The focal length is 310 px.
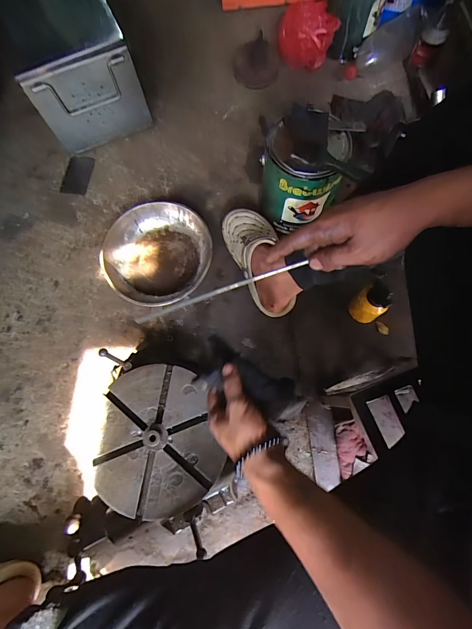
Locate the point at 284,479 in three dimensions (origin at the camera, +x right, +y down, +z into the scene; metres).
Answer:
(0.048, 0.163, 0.310)

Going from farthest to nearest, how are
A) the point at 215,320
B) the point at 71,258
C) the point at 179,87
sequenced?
the point at 179,87
the point at 71,258
the point at 215,320

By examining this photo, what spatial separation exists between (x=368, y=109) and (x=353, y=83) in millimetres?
99

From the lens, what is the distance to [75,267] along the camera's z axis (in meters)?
0.807

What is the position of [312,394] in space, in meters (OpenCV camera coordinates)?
(0.159, 0.166, 0.652)

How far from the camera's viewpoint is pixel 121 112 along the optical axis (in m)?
0.894

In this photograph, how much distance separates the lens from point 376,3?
860 millimetres

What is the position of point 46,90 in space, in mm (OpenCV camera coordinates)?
(-459, -544, 759)

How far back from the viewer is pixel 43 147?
98.4 centimetres

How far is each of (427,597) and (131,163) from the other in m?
1.046

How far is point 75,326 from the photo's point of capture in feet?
2.467

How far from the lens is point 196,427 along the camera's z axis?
0.542 meters

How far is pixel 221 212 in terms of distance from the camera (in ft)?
2.799

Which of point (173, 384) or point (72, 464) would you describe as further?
point (72, 464)

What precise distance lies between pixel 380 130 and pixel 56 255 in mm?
967

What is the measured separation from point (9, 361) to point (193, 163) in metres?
0.706

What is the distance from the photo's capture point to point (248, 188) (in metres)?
0.855

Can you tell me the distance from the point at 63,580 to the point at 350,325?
2.488 feet

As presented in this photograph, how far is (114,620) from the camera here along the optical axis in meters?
0.407

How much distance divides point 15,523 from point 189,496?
1.334ft

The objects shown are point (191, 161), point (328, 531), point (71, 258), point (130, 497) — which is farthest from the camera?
point (191, 161)

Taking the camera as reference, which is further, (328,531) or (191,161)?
(191,161)

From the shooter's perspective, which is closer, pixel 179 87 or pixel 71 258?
pixel 71 258
